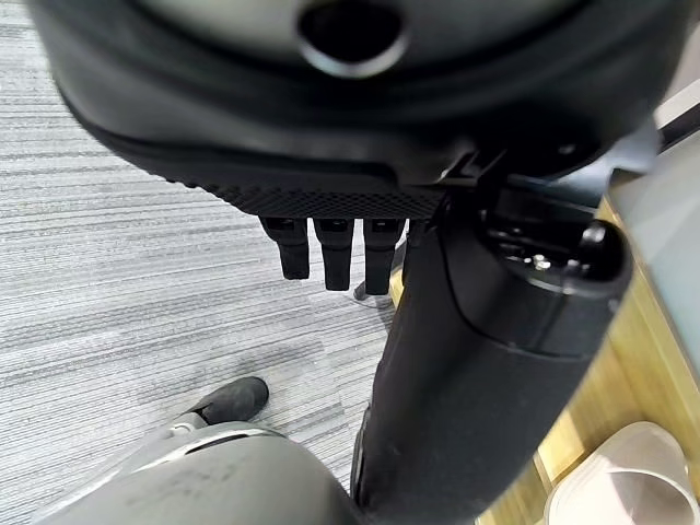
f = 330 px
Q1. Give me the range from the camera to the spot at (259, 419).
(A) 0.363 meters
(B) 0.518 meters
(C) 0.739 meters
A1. (B) 0.518 meters

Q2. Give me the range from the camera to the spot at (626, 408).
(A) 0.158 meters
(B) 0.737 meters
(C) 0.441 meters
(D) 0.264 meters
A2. (C) 0.441 meters

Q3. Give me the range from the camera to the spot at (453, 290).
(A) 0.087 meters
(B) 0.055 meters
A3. (B) 0.055 meters

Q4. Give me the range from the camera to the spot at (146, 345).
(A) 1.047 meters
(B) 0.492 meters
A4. (B) 0.492 meters

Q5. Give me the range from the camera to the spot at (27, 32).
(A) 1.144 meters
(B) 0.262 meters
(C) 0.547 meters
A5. (C) 0.547 meters

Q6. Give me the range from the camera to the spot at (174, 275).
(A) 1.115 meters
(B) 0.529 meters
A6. (B) 0.529 meters

